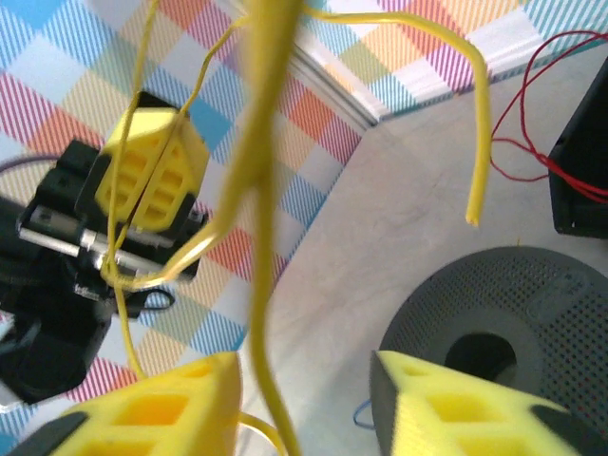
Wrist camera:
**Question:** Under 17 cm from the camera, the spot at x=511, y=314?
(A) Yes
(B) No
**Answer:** B

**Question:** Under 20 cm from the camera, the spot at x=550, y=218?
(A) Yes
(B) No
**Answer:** B

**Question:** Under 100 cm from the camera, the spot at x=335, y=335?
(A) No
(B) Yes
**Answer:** B

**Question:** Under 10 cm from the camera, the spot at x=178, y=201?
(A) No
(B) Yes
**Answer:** A

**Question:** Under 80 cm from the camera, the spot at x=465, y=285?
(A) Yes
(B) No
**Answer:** A

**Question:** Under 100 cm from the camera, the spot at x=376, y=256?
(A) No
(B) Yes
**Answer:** B

